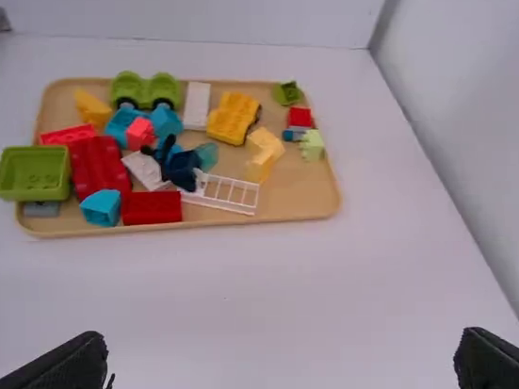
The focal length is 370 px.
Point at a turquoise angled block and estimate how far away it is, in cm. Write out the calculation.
Position in the image: (102, 206)
Edges: (100, 190), (100, 225)
Span in the image = 225 - 190 = 35 px
True span ~ 3.8 cm
Distance = focal length * true span / span in the image = 370 * 3.8 / 35 = 40.2 cm
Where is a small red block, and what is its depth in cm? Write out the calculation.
Position in the image: (158, 206)
Edges: (121, 209), (181, 206)
Span in the image = sqrt((181 - 121)**2 + (209 - 206)**2) = 60 px
True span ~ 6.4 cm
Distance = focal length * true span / span in the image = 370 * 6.4 / 60 = 39.5 cm
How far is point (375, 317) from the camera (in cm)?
40.9
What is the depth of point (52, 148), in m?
0.404
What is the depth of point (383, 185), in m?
0.531
